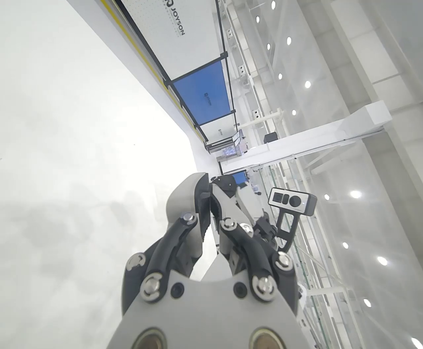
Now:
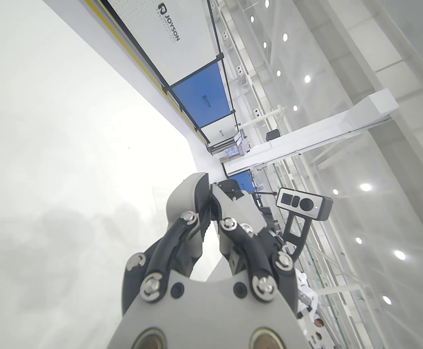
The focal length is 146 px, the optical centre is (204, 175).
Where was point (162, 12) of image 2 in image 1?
[168, 4]
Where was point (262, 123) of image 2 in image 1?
[260, 125]
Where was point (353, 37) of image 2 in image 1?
[354, 47]
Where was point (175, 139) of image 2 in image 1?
[176, 136]
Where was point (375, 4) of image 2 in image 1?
[378, 16]
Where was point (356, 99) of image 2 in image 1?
[353, 108]
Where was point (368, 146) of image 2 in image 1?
[361, 154]
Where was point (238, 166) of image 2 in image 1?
[235, 166]
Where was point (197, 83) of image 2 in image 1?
[199, 80]
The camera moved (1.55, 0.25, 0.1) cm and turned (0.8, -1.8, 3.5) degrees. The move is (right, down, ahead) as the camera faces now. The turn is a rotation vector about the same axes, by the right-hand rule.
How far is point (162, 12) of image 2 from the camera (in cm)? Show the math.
Match in image 1: (168, 4)
Lens distortion: small
With the camera's turn undone = (168, 4) rotated by (-0.8, 1.8, -3.5) degrees = (163, 12)
Shift in x = 163 − 162 = 1 px, too small to triangulate
Depth ≈ 125.7 cm
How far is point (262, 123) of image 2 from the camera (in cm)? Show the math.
Match in image 1: (260, 125)
Lens distortion: small
With the camera's turn undone = (260, 125) rotated by (-0.8, 1.8, -3.5) degrees = (262, 123)
Shift in x = 262 − 262 = 0 px, too small to triangulate
Depth ≈ 435.9 cm
